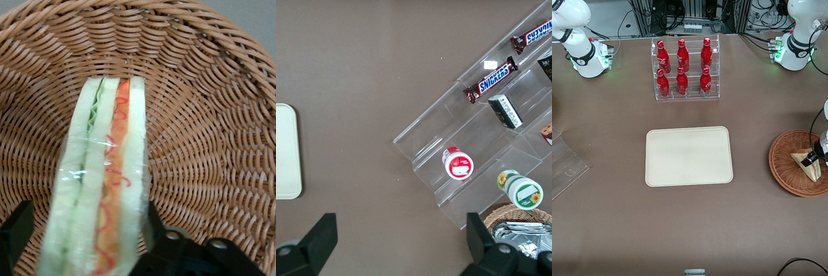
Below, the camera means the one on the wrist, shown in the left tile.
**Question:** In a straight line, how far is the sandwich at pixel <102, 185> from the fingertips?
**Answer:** About 3.8 centimetres.

